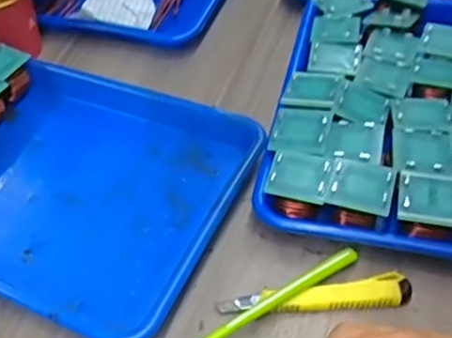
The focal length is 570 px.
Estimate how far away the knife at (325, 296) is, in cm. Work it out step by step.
Edge pixels: (218, 304), (412, 289)
Real size across the view ~ 14.4 cm
Apparent size = sqrt((412 - 218)**2 + (304 - 289)**2) = 195 px
Distance = focal length * real size / apparent size = 570 * 14.4 / 195 = 42.1 cm
